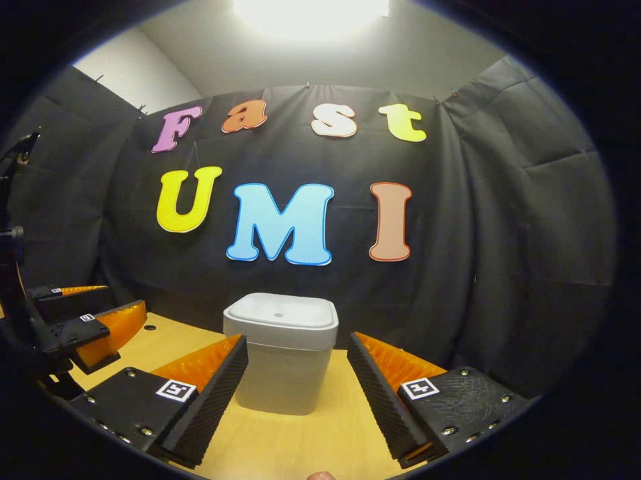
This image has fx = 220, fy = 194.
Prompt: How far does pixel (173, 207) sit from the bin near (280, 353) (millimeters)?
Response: Approximately 758 mm.

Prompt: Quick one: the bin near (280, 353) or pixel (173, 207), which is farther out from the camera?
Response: Pixel (173, 207).

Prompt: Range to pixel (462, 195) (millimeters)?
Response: Approximately 683 mm.

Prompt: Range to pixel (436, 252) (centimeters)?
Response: Approximately 68.8 cm.

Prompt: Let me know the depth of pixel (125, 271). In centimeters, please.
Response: Approximately 69.0 cm.

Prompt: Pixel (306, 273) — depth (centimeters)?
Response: Approximately 68.0 cm.

